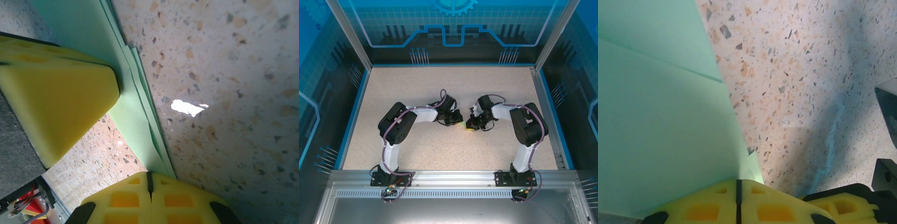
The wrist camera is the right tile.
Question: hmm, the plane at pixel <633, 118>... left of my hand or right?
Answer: left

